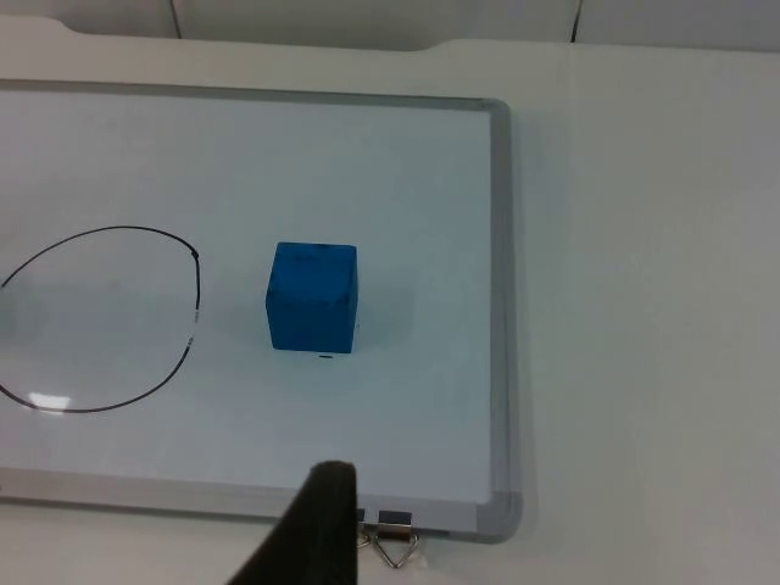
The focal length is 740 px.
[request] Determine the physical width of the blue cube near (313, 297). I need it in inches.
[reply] Probably around 2 in.
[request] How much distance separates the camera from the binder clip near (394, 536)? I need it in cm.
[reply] Estimated at 39 cm.
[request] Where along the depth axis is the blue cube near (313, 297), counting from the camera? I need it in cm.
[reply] Somewhere near 43 cm.
